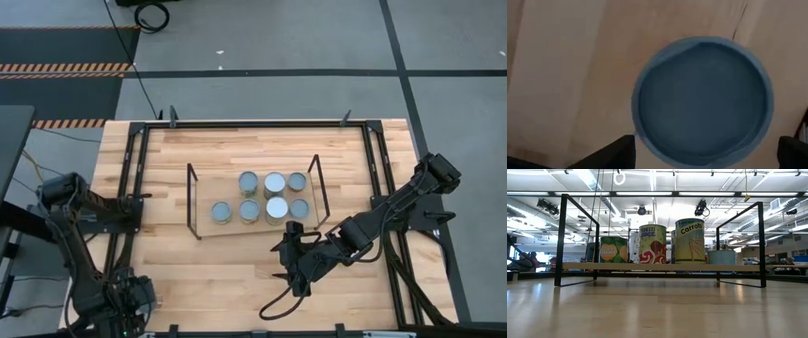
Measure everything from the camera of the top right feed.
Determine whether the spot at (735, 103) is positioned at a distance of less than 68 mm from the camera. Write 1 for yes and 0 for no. 0
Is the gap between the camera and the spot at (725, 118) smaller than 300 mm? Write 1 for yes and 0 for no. 1
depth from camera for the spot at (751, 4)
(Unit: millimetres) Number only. 164
